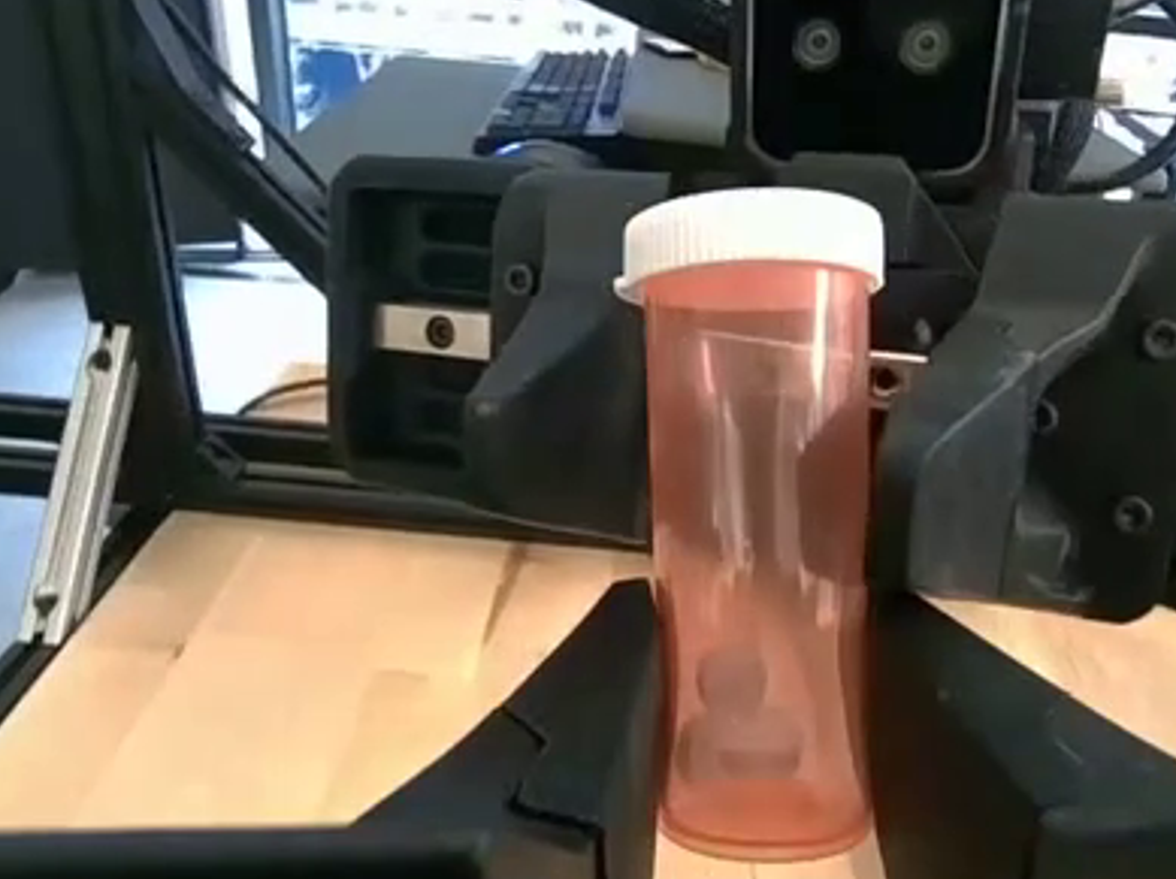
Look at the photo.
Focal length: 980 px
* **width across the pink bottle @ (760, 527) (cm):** 2.1
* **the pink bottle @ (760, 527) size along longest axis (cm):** 6.3
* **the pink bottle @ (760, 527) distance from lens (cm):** 9.2
